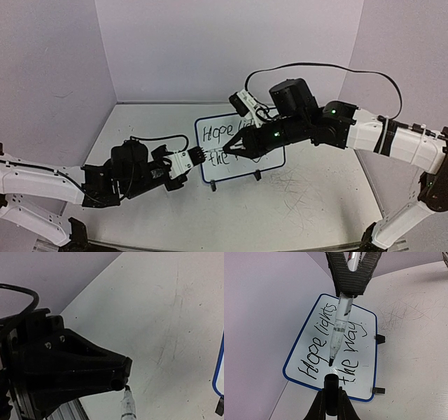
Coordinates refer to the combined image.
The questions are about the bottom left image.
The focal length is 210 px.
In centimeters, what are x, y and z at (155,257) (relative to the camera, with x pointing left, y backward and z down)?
(-11.4, -54.2, -21.1)

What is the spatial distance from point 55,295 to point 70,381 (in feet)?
1.720

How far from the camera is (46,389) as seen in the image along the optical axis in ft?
0.540

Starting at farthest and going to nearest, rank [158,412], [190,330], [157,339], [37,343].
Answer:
1. [157,339]
2. [190,330]
3. [158,412]
4. [37,343]

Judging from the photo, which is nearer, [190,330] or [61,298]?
[190,330]

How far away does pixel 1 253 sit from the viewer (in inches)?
19.47

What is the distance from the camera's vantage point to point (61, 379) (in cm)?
16.6

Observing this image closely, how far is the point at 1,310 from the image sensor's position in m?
0.584

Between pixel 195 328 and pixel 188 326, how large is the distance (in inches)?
0.51

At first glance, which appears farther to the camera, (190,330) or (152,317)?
(152,317)

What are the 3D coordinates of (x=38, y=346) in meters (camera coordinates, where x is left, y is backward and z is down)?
(0.059, -0.165, 0.007)

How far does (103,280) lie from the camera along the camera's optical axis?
62.0 centimetres

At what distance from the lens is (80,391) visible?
0.163m

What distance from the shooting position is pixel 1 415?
12.8cm

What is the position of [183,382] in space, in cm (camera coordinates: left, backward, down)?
(-12.3, -35.1, 8.0)

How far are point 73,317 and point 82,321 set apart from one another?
4.9 centimetres

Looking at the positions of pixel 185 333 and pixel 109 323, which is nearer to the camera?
pixel 185 333

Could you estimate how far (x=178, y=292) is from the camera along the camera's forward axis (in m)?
0.447

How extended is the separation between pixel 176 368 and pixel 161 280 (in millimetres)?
224

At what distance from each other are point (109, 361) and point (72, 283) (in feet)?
1.739

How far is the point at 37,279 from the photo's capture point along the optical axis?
0.587 m

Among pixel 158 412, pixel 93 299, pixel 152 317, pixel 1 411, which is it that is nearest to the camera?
pixel 1 411

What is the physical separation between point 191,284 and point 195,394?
0.243m
